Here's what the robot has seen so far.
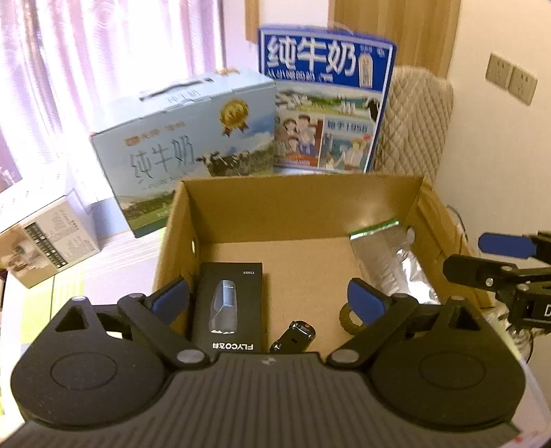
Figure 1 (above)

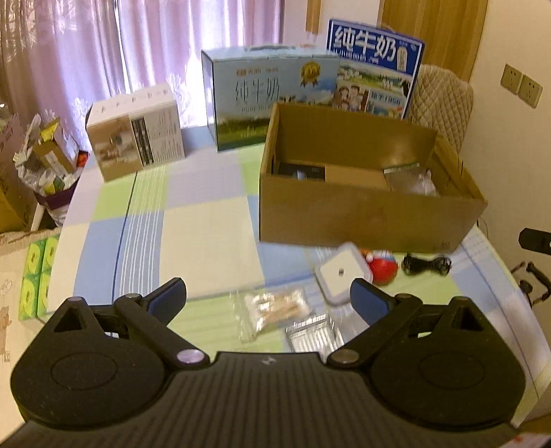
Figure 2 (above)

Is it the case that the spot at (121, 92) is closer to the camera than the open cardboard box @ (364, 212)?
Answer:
No
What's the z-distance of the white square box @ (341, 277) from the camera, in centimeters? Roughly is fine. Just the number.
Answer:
32
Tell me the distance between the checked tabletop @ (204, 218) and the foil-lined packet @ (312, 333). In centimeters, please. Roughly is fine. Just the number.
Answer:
25
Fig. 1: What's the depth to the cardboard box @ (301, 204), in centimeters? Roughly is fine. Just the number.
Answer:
35
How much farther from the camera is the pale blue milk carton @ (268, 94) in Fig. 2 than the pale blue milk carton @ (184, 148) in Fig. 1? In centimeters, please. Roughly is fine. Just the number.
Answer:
14
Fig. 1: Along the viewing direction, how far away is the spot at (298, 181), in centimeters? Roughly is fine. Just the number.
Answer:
32
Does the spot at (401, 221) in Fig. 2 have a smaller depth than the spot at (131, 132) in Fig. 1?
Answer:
No
